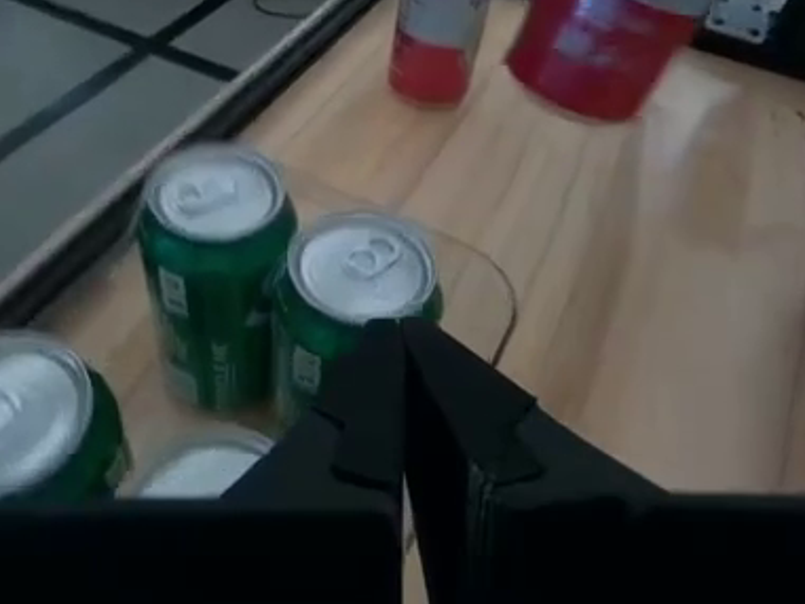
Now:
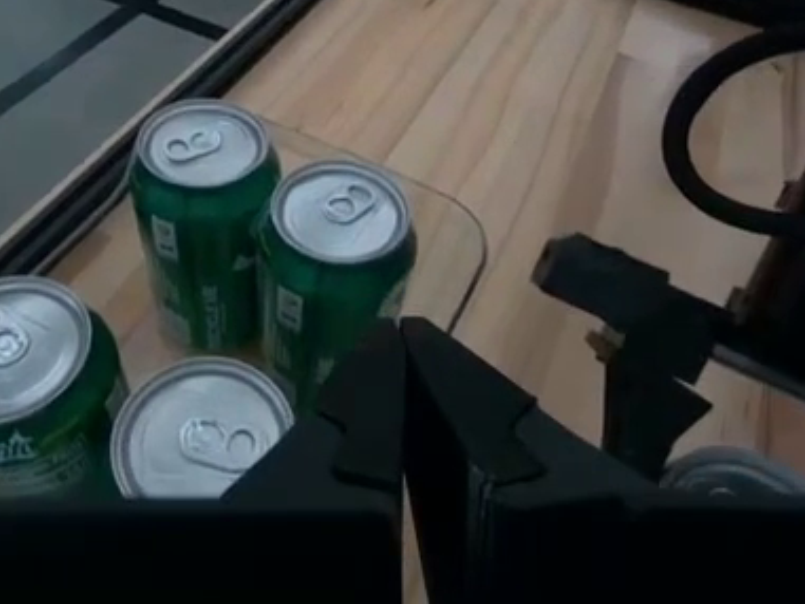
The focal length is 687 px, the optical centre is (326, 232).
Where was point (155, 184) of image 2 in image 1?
[163, 235]
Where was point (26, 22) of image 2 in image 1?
[38, 62]
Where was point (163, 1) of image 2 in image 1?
[174, 43]
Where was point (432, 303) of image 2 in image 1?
hidden
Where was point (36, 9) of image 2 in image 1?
[49, 50]
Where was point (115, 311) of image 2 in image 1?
[117, 366]
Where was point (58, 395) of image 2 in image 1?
[52, 467]
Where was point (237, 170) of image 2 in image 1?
[252, 221]
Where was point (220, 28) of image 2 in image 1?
[232, 70]
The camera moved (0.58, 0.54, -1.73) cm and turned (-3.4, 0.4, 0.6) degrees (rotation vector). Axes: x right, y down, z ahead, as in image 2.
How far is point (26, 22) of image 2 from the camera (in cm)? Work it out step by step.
In image 1: (38, 62)
Lens distortion: small
Corrected for the turn = (38, 62) rotated by (3.4, -0.4, -0.6) degrees = (25, 21)
Parallax in x = 25 - 26 = -1 px, too small to triangulate
Depth by eye ≈ 198.0 cm
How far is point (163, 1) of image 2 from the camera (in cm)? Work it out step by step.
In image 1: (174, 43)
Lens distortion: small
Corrected for the turn = (174, 43) rotated by (3.4, -0.4, -0.6) degrees = (164, 0)
Parallax in x = 164 - 163 = 1 px, too small to triangulate
Depth by eye ≈ 209.3 cm
